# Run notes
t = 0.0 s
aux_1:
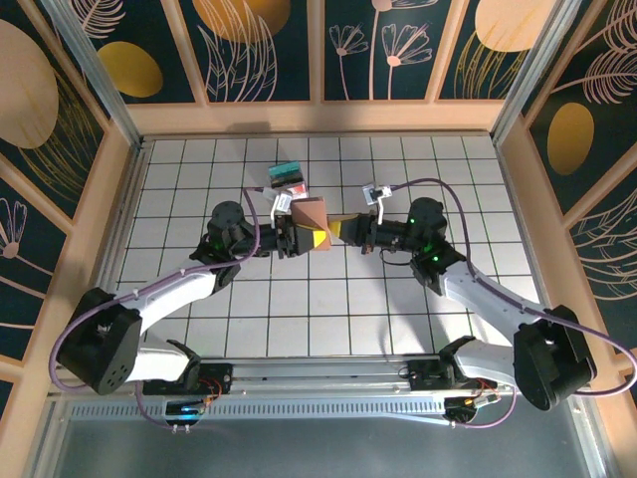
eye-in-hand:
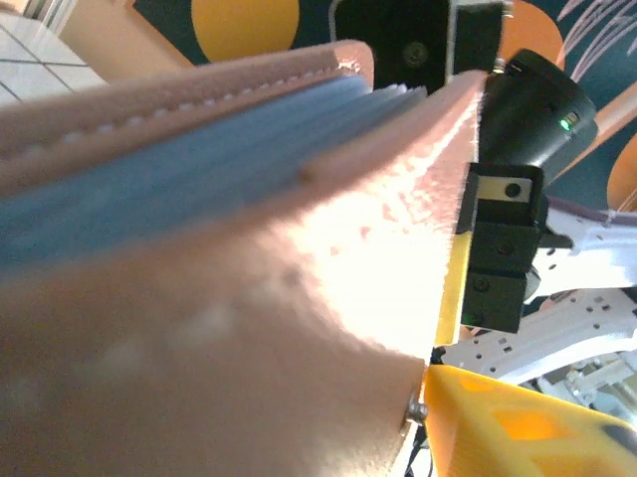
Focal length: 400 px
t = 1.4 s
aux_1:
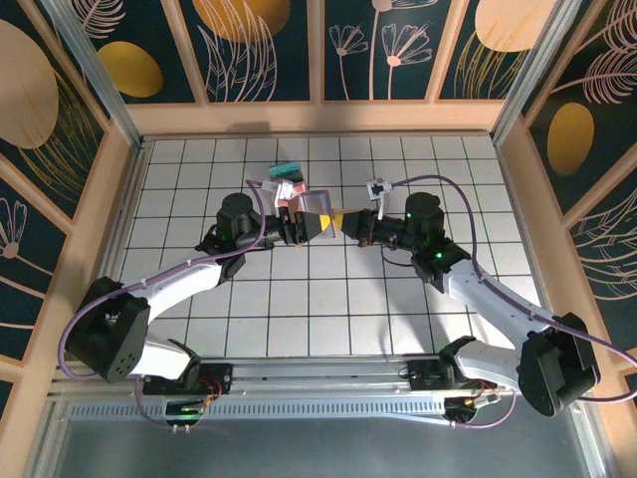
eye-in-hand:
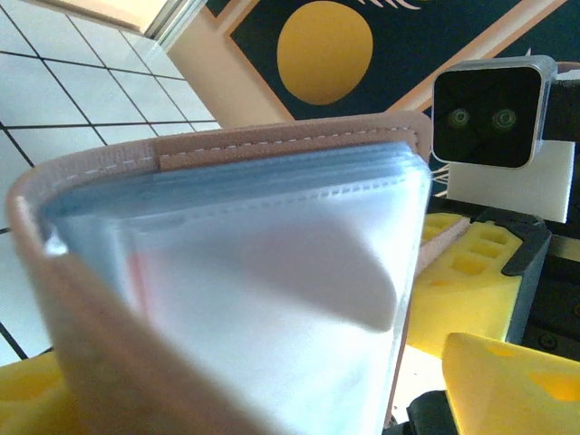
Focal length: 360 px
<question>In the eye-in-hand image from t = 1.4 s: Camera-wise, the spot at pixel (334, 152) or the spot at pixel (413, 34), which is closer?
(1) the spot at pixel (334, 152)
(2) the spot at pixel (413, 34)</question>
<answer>(1) the spot at pixel (334, 152)</answer>
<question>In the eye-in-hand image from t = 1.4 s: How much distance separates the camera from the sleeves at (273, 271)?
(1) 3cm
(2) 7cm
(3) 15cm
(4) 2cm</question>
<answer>(2) 7cm</answer>
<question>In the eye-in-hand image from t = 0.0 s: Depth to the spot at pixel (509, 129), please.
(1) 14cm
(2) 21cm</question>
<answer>(2) 21cm</answer>
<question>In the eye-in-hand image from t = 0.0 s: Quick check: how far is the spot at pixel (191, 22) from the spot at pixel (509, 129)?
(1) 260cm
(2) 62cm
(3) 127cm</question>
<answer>(2) 62cm</answer>
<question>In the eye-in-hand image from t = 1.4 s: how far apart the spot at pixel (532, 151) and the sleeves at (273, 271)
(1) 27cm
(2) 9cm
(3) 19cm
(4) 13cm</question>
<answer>(4) 13cm</answer>
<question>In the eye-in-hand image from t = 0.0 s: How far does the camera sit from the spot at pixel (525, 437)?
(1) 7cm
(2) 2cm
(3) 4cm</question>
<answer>(1) 7cm</answer>
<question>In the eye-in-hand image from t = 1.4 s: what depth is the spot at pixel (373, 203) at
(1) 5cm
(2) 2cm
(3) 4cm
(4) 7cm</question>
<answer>(4) 7cm</answer>
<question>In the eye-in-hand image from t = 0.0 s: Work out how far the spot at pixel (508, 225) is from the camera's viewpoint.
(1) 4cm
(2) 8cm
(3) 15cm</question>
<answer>(3) 15cm</answer>
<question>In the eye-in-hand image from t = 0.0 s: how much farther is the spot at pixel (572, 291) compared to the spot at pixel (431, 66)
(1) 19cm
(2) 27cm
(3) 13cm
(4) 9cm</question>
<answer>(2) 27cm</answer>
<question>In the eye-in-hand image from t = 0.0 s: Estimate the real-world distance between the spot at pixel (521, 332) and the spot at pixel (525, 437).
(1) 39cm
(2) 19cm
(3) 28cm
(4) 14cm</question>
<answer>(1) 39cm</answer>
